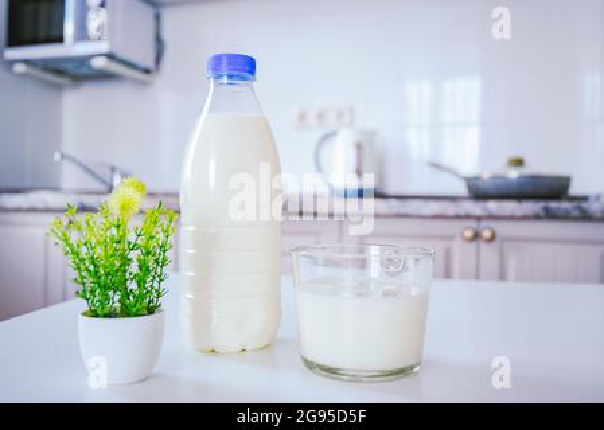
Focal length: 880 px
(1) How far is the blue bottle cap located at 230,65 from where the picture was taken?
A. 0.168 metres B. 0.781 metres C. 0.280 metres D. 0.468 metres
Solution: B. 0.781 metres
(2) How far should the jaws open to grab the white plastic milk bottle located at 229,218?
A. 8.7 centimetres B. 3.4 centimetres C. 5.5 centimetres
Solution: A. 8.7 centimetres
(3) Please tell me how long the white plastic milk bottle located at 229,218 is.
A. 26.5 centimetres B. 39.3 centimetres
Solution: A. 26.5 centimetres
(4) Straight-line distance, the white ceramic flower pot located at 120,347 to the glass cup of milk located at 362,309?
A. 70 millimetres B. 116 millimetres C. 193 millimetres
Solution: C. 193 millimetres
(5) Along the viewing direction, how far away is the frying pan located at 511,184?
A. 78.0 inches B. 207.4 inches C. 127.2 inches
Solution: A. 78.0 inches
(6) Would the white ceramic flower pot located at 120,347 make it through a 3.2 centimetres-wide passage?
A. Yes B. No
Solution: B. No
